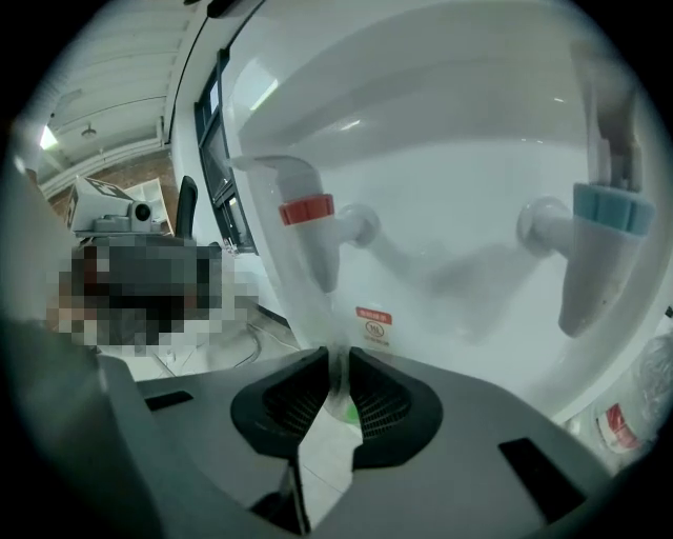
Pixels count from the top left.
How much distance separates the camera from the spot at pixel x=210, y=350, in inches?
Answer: Its depth is about 33.5 inches.
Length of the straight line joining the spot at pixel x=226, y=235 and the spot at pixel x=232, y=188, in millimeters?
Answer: It's about 772 millimeters.
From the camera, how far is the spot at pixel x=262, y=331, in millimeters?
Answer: The camera is 972 millimeters from the spot at pixel x=262, y=331.
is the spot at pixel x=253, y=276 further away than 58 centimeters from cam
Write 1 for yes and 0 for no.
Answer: 1
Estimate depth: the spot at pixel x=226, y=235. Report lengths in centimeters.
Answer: The depth is 181.4 centimeters.
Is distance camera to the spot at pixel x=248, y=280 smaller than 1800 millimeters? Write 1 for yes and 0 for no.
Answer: 1
